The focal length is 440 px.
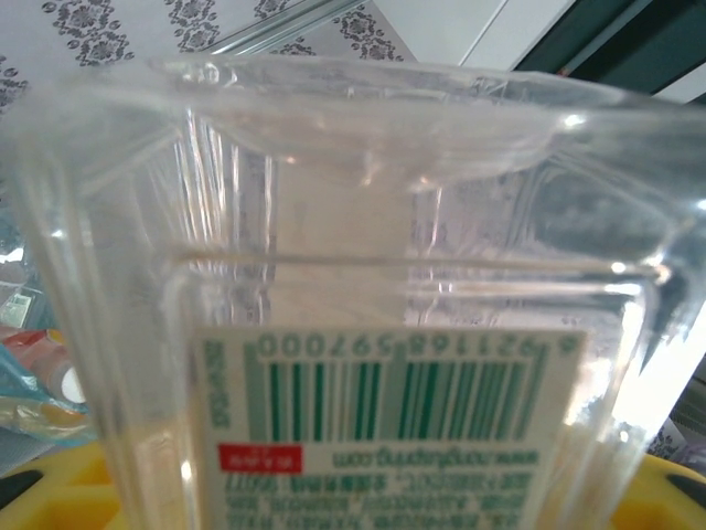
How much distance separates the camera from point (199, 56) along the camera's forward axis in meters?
0.68

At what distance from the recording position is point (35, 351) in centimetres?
31.4

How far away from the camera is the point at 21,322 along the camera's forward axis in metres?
0.44

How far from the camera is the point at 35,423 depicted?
296mm

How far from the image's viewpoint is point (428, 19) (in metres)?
1.91

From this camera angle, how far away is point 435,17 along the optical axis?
6.211ft

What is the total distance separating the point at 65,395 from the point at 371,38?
729 mm

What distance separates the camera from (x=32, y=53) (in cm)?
50.8

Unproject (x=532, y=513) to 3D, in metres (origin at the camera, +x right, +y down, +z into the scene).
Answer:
(0.025, 0.033, 0.058)

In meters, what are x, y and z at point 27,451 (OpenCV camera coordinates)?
(-0.243, 0.139, 0.327)

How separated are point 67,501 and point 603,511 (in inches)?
2.73

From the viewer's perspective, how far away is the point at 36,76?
1.765 feet

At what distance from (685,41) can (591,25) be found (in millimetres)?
316

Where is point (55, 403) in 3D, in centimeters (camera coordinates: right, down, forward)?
(-20.6, 9.6, 30.5)

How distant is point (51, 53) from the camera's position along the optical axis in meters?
0.52

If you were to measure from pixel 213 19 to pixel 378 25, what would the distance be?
0.985 feet
